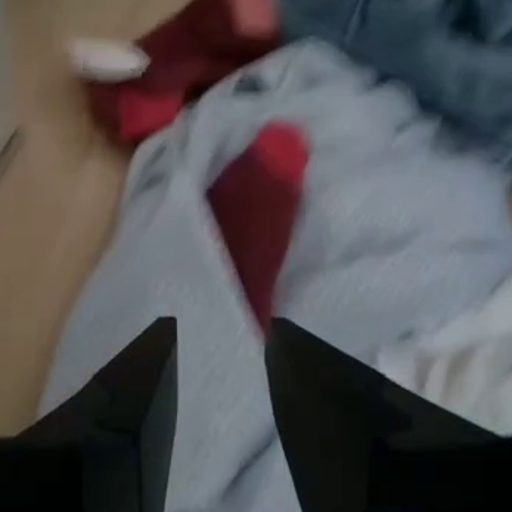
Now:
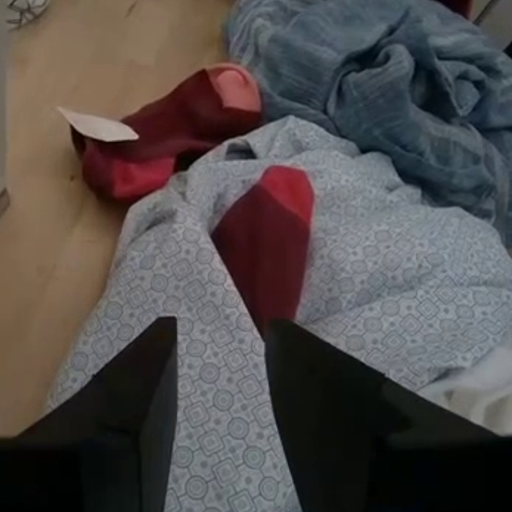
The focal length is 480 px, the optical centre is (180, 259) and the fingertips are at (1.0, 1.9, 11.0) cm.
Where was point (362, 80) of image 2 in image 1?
[386, 4]
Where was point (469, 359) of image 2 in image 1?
[440, 319]
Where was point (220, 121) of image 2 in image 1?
[233, 45]
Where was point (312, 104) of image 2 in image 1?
[334, 22]
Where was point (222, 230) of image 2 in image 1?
[216, 191]
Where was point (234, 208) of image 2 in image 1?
[229, 169]
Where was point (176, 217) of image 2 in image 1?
[172, 180]
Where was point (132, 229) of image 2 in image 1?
[135, 178]
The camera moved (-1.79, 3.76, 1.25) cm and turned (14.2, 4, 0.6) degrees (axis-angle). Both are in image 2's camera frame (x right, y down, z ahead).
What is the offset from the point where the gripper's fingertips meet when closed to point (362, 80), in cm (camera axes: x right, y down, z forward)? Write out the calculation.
In image 1: (386, 4)
Lens distortion: small
With the camera's turn undone = (386, 4) rotated by (-14.2, -4, -0.6) degrees = (329, 144)
Parallax in y = 144 - 80 = 64 px
Pixels from centre = 144 - 259 = -115 px
Depth = (focal length × move down - pixels from centre × move ahead) / parallax = (480 × 3.76 - (-115) × 1.25) / 64 = (1804.8 - (-143.75)) / 64 = 1948.55 / 64 = 30.4 cm
Right of the camera ≈ 11.6 cm
Down from the camera ≈ -11.4 cm
Offset = (right, down, depth) - fingertips = (11.6, -11.4, 30.4) - (1.0, 1.9, 11.0) = (10.6, -13.3, 19.4) cm
Between the fingers? no
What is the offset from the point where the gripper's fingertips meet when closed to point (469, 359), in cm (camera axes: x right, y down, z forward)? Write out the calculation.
In image 1: (440, 319)
Lens distortion: small
With the camera's turn undone = (440, 319) rotated by (-14.2, -4, -0.6) degrees = (414, 439)
Parallax in y = 439 - 359 = 80 px
Pixels from centre = 439 - 259 = 180 px
Depth = (focal length × move down - pixels from centre × move ahead) / parallax = (480 × 3.76 - 180 × 1.25) / 80 = (1804.8 - 225) / 80 = 1579.8 / 80 = 19.7 cm
Right of the camera ≈ 12.0 cm
Down from the camera ≈ 4.2 cm
Offset = (right, down, depth) - fingertips = (12.0, 4.2, 19.7) - (1.0, 1.9, 11.0) = (11.0, 2.3, 8.7) cm
Between the fingers? no
